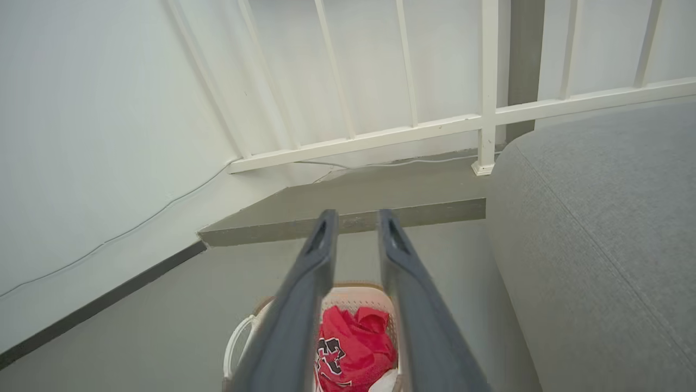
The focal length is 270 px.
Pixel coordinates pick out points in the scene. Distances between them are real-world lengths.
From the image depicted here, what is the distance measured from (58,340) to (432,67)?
1477mm

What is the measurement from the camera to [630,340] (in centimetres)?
19.1

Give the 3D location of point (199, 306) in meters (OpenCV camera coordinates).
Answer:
(-0.421, 0.315, 0.747)

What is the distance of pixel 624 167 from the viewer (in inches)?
11.28

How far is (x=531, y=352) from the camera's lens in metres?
0.354

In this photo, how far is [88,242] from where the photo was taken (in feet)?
2.522

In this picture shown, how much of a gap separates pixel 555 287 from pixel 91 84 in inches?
41.48

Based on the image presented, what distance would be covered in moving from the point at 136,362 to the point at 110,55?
0.794m

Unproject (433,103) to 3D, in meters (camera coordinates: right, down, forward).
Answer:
(0.307, -0.332, 0.960)

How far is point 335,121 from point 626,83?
0.871 meters

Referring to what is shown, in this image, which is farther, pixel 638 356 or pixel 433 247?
pixel 433 247

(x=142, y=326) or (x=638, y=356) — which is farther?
(x=142, y=326)

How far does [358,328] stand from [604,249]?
37.4 centimetres

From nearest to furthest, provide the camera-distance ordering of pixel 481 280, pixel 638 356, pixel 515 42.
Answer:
pixel 638 356
pixel 481 280
pixel 515 42

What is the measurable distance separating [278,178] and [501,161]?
81.7cm

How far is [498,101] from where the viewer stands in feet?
3.062

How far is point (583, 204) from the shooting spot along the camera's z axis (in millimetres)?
283

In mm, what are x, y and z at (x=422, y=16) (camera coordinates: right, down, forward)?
(234, -563, 823)

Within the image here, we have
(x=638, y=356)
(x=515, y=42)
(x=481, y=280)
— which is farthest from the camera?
(x=515, y=42)

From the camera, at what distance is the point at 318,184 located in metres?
1.043

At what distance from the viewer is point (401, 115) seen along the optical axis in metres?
1.002

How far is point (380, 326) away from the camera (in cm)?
47.6
